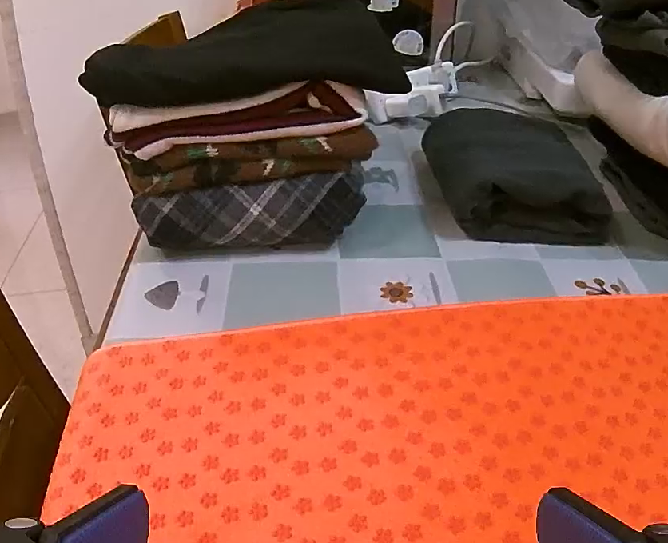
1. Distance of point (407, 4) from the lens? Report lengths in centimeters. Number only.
88.1
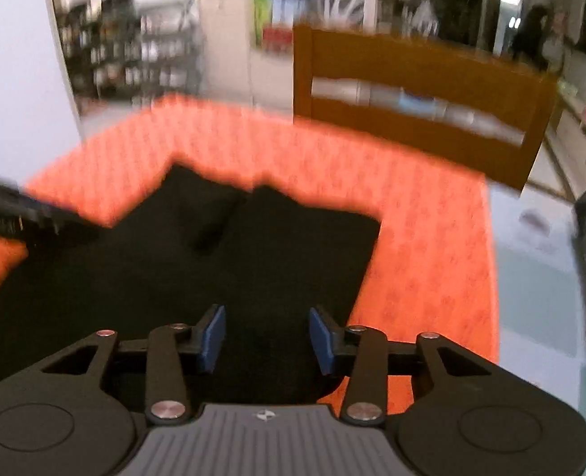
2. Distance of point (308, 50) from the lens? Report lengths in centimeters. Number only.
45.1
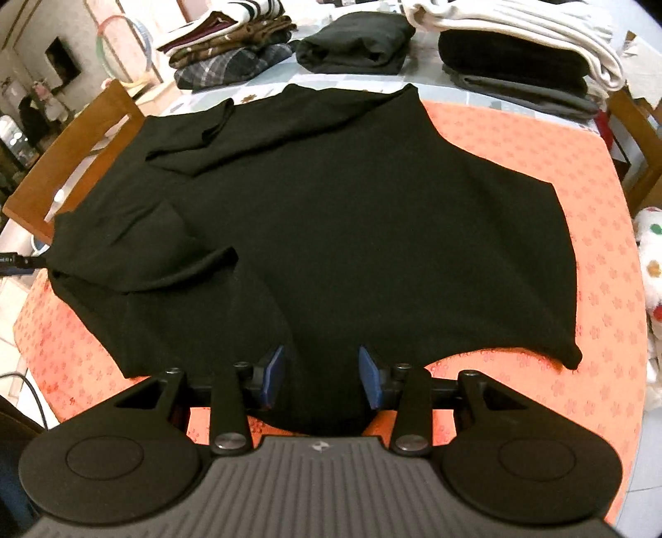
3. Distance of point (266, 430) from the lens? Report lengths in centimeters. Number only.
19.0
